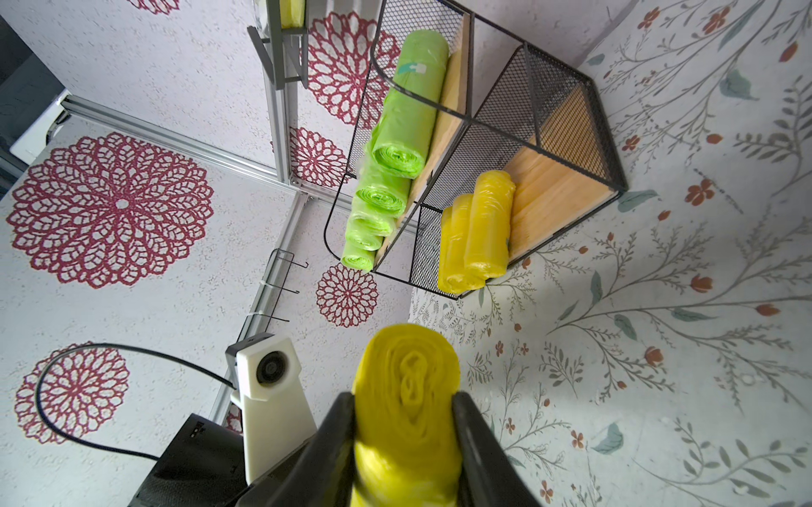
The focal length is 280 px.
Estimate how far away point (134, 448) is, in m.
0.573
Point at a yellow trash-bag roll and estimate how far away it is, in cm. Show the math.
Position in the image: (407, 377)
Endpoints: (355, 414), (453, 417)
Span in pixels = √((453 − 355)² + (417 − 414)²) = 98 px
Actual span ≈ 2.8 cm
Distance from the camera = focal length × actual span / span in pixels = 280 × 2.8 / 98 = 8.0 cm
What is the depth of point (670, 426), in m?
0.178
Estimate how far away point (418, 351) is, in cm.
9.4
